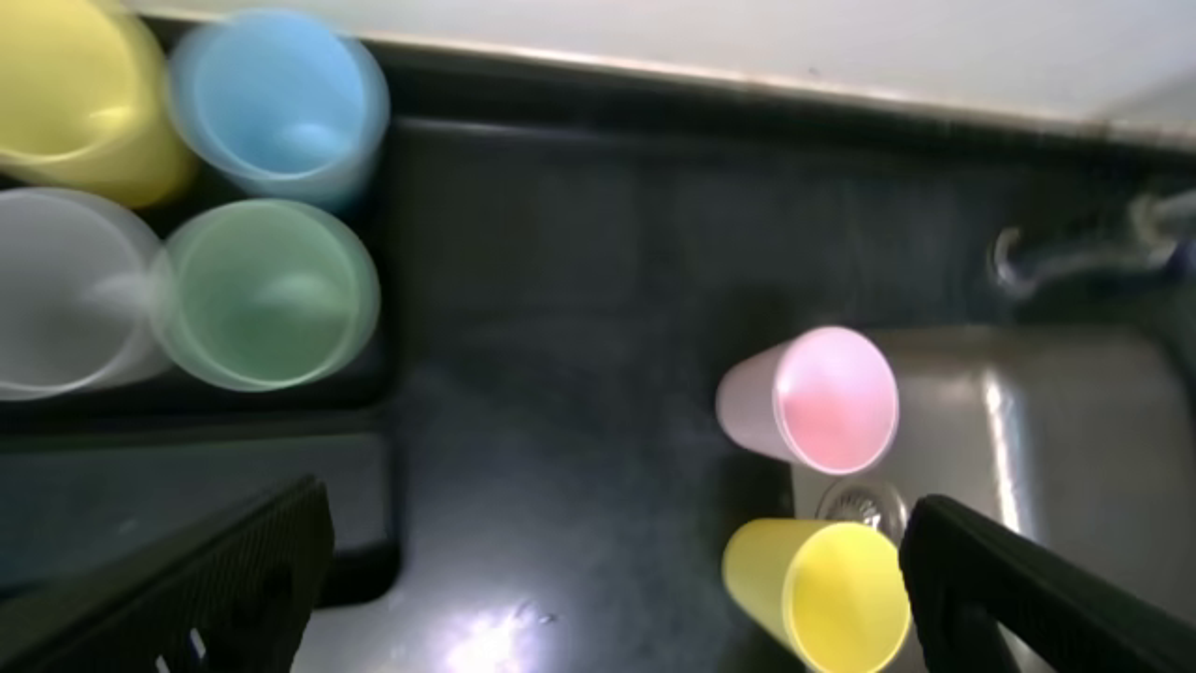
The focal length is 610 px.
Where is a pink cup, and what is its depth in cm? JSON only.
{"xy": [808, 395], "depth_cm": 33.9}
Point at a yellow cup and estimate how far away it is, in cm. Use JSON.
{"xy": [836, 614], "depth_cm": 33.0}
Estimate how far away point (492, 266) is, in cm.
35.5
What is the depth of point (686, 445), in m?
0.377
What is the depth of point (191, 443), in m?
0.296
